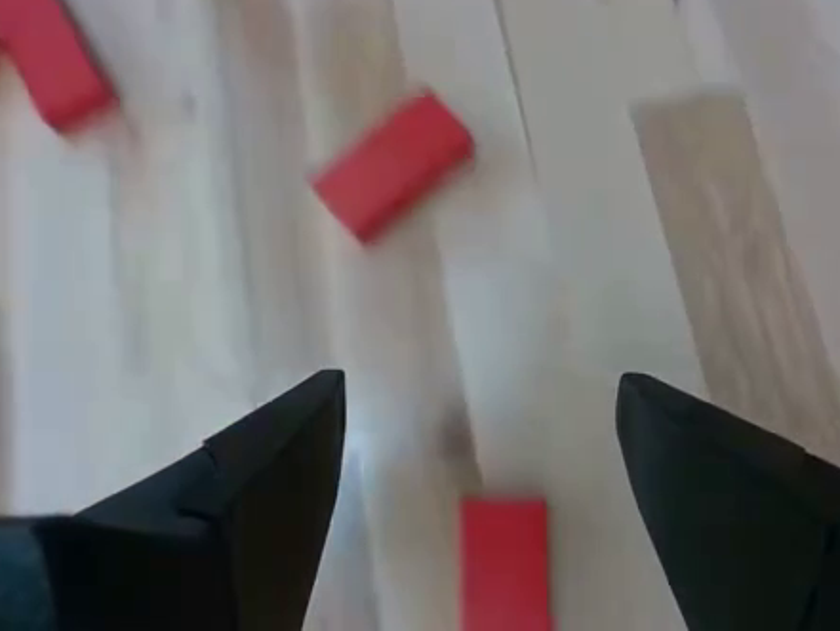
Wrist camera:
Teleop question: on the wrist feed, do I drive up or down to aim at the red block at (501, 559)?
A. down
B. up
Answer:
A
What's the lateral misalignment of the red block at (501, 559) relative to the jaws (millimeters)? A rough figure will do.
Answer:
right by 13 mm
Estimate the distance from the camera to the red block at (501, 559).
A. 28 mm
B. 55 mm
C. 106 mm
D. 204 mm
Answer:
D
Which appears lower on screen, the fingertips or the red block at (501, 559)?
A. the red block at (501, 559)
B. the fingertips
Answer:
A
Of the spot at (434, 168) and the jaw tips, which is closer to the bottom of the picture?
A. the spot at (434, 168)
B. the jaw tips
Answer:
B
